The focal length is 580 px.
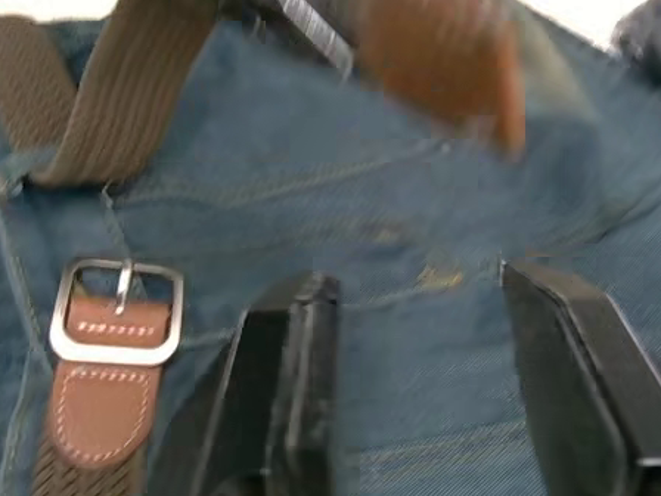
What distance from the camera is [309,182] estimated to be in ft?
0.705

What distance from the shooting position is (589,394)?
0.205 feet

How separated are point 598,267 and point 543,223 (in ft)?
0.085

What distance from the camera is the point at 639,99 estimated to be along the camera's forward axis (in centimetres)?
27.5

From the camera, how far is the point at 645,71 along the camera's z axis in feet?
0.934

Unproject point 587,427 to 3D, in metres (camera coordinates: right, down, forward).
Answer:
(0.029, 0.020, 0.063)

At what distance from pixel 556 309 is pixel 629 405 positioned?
0.016 m

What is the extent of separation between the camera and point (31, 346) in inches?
6.39

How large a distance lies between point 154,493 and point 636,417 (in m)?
0.051

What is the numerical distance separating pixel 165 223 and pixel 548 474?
153 millimetres

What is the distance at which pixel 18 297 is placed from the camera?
16.9cm

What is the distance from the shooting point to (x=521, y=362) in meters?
0.084

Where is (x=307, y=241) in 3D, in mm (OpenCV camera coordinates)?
(-8, -3, 204)

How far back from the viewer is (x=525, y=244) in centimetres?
21.0

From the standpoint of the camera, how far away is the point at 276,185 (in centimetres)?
21.2

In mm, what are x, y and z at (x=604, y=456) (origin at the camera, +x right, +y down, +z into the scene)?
(29, 22, 59)
